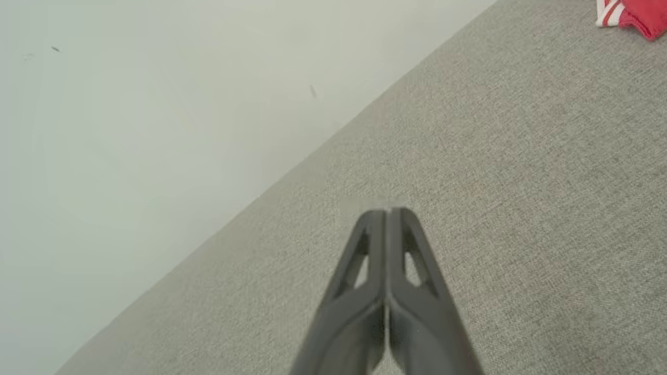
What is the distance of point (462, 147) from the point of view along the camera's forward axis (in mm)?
285

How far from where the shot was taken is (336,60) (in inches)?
24.92

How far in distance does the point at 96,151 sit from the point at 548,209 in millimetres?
651

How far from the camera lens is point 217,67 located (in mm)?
645

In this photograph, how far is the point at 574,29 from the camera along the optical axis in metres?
0.28

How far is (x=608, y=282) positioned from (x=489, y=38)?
24.7cm

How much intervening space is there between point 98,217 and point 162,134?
177 mm

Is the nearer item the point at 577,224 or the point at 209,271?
the point at 577,224

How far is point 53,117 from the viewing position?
27.12 inches

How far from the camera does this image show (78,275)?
0.82 m

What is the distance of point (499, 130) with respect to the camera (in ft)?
0.88

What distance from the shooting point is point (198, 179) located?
72.8cm

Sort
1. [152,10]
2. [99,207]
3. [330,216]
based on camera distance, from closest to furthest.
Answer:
1. [330,216]
2. [152,10]
3. [99,207]

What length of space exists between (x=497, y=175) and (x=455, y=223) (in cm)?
3.3

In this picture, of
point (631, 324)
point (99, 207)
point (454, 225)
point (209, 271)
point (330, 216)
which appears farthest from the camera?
point (99, 207)

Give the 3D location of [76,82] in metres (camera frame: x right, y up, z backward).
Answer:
(-0.317, 0.130, -0.663)

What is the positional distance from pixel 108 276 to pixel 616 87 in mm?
797

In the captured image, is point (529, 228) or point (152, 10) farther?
point (152, 10)

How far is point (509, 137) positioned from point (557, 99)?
3.2cm

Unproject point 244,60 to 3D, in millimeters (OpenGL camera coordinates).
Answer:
(-109, 158, -639)

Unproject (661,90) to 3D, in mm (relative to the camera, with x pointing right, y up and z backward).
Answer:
(147, 44, -204)

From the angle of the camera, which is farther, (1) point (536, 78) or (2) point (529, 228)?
(1) point (536, 78)

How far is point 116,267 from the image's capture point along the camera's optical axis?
812 millimetres
